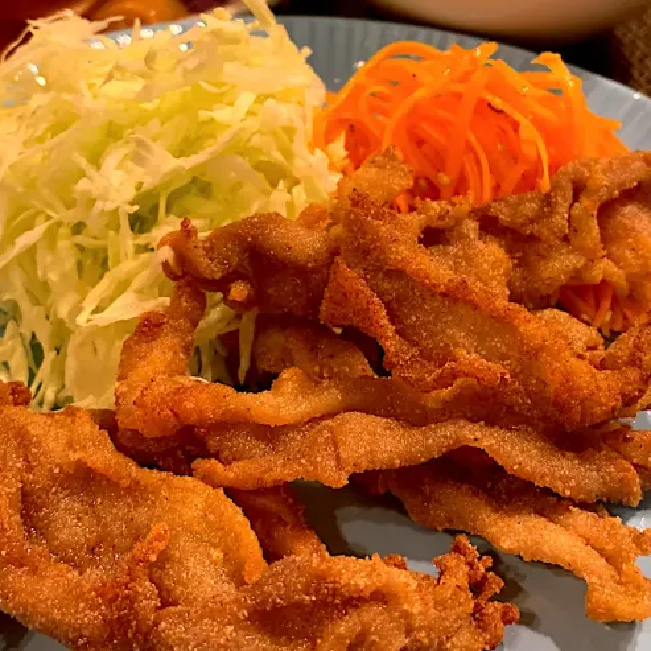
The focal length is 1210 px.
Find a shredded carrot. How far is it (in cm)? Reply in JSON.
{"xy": [474, 135], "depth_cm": 28.0}
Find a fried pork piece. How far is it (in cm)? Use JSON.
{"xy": [370, 421], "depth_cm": 22.4}
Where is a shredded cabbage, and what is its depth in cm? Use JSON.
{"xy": [79, 207], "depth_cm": 26.7}
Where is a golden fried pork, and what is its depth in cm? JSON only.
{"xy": [495, 258], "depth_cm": 24.5}
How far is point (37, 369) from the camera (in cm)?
26.5
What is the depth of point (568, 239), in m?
0.25
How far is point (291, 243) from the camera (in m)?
0.24
